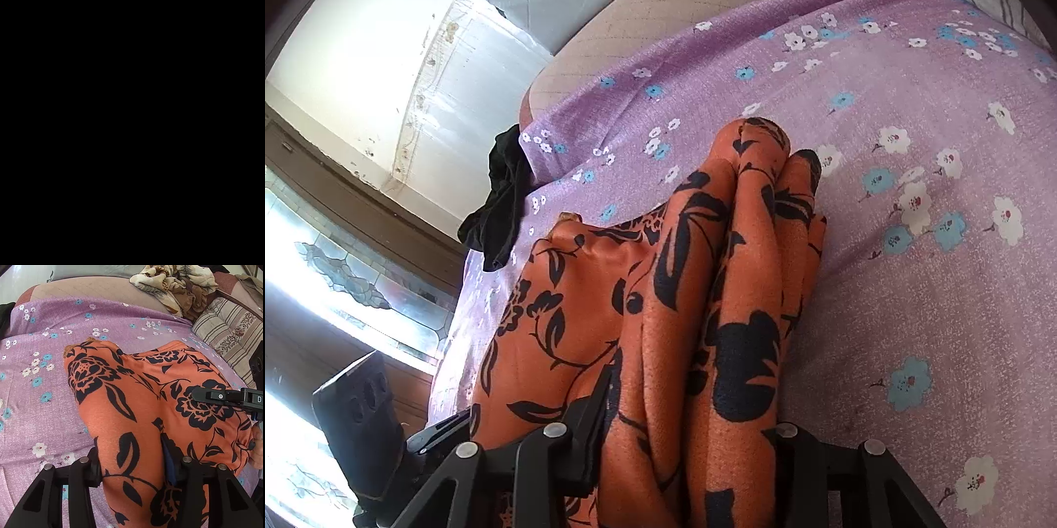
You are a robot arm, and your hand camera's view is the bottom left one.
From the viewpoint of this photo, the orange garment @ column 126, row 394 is 10.9 centimeters away.
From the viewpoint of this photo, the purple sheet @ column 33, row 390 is 16.7 centimeters away.
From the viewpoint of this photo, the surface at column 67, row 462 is 11.9 centimeters away.
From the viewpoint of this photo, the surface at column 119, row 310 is 36.8 centimeters away.
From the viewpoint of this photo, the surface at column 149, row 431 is 9.7 centimeters away.
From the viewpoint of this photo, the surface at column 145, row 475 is 7.3 centimeters away.
